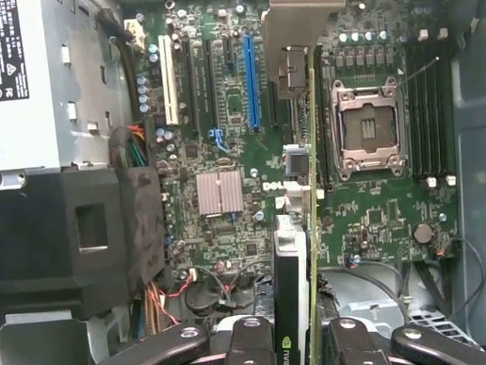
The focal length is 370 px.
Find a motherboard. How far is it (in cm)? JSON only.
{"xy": [229, 143], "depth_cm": 37.8}
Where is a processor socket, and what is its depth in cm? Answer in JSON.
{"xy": [368, 139], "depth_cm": 38.1}
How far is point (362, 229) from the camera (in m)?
0.389
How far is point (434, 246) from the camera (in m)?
0.393
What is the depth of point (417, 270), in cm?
40.8
